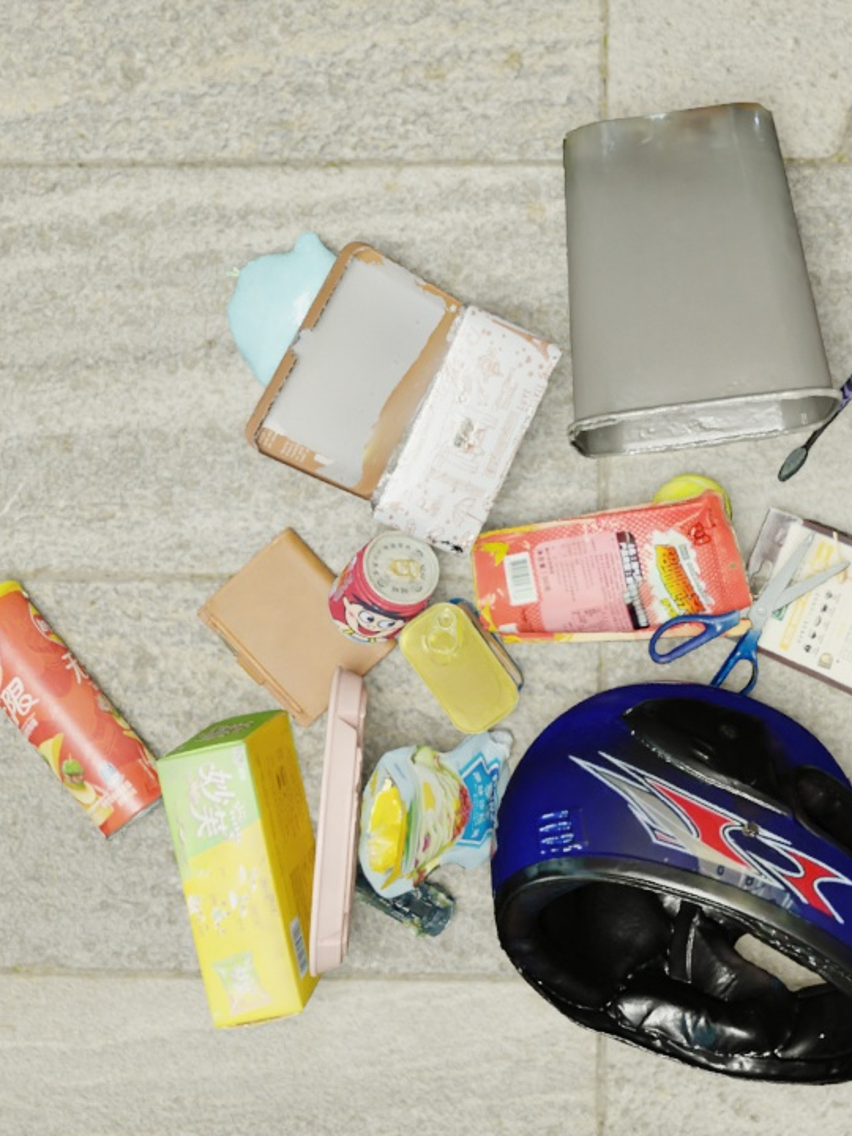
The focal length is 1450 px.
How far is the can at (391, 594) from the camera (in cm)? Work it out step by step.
Edges: (341, 632), (429, 544)
Actual size ≈ 9.6 cm
Size in pixels = √((429 − 341)² + (632 − 544)²) = 124 px
Distance = focal length × actual size / size in pixels = 1450 × 9.6 / 124 = 112.3 cm
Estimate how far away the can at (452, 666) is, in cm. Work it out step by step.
Edges: (423, 611), (503, 718)
Actual size ≈ 10.6 cm
Size in pixels = √((503 − 423)² + (718 − 611)²) = 134 px
Distance = focal length × actual size / size in pixels = 1450 × 10.6 / 134 = 114.7 cm
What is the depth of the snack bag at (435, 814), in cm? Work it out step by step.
Edges: (404, 746), (404, 893)
Actual size ≈ 11.2 cm
Size in pixels = 893 − 746 = 147 px
Distance = focal length × actual size / size in pixels = 1450 × 11.2 / 147 = 110.5 cm
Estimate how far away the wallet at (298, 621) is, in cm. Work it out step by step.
Edges: (254, 555), (364, 675)
Actual size ≈ 13.1 cm
Size in pixels = √((364 − 254)² + (675 − 555)²) = 163 px
Distance = focal length × actual size / size in pixels = 1450 × 13.1 / 163 = 116.5 cm
